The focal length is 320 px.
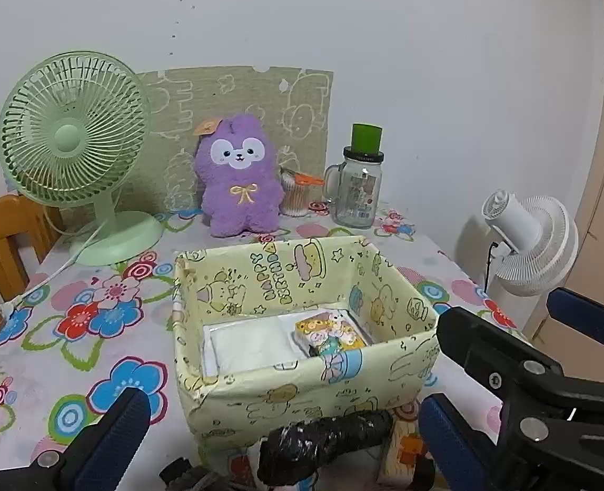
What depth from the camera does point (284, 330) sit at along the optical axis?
30.5 cm

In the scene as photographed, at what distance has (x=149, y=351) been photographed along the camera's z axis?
0.299m

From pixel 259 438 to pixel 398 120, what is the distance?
66.6 centimetres

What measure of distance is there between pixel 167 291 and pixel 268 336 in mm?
179

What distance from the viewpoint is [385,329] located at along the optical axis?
0.961 feet

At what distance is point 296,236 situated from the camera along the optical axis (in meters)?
0.543

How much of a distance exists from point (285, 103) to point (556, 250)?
685 mm

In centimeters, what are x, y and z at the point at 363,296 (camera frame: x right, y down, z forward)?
(6.5, 5.2, 33.1)

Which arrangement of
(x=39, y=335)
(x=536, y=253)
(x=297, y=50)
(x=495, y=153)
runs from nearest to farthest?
(x=39, y=335) < (x=297, y=50) < (x=536, y=253) < (x=495, y=153)

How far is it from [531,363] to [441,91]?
0.749 m

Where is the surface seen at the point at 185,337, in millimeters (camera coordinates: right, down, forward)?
(-78, 60, 198)

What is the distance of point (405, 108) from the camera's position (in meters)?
0.652

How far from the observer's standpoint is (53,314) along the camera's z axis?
0.327m

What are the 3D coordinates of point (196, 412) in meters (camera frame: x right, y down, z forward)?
(-0.064, 0.100, 0.170)

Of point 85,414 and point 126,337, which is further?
point 126,337

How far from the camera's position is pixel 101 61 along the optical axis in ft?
0.960

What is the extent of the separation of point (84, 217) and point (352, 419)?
0.629m

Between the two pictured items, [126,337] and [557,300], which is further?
[126,337]

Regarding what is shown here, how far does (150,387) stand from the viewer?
0.260 metres

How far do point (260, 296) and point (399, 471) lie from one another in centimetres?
21.3

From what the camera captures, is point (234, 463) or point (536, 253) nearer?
point (234, 463)

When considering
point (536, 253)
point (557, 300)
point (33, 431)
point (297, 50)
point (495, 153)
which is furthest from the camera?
point (495, 153)

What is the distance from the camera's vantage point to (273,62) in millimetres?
541
